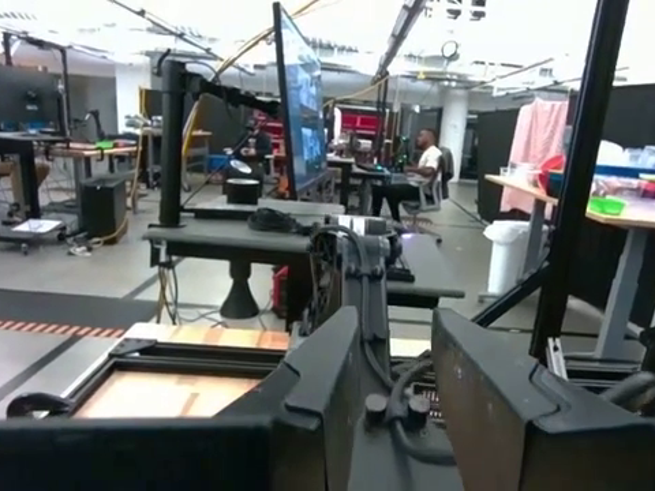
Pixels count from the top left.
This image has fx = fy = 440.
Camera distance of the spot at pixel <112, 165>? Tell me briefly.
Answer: 508 cm, roughly.
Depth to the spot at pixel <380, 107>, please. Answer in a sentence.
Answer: The depth is 495 cm.
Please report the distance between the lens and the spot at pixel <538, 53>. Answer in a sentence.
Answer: It's roughly 471 cm from the lens.
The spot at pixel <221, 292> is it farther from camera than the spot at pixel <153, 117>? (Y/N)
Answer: N
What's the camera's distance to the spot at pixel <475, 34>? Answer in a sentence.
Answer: I'd estimate 470 cm.
